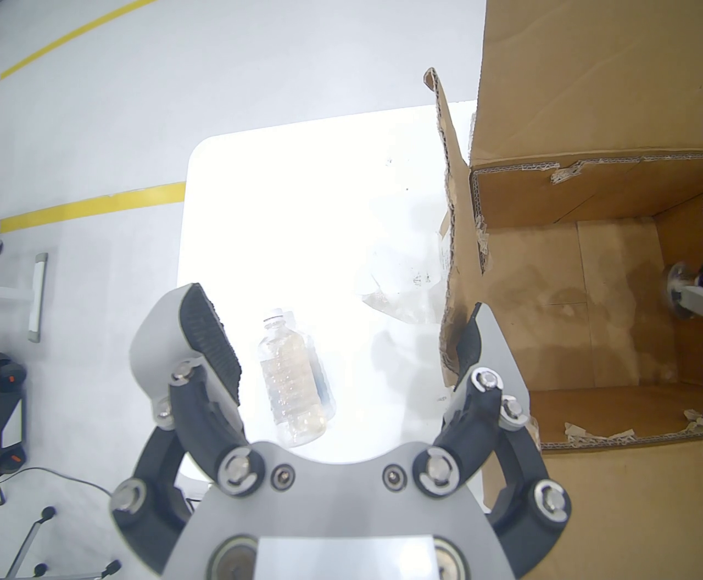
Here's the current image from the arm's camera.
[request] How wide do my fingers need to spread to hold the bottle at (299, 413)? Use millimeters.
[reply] Roughly 66 mm
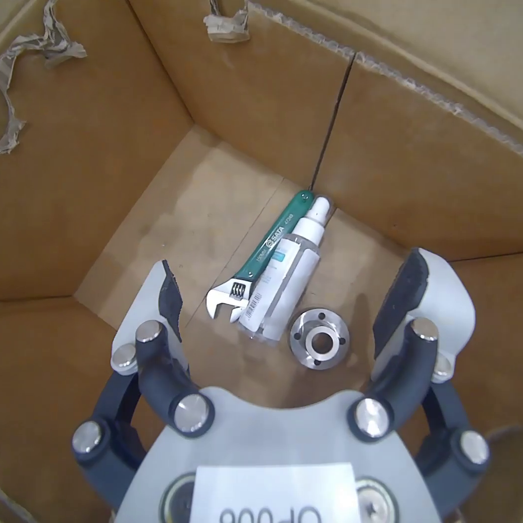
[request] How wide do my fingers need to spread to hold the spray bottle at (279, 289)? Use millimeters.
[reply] Roughly 37 mm
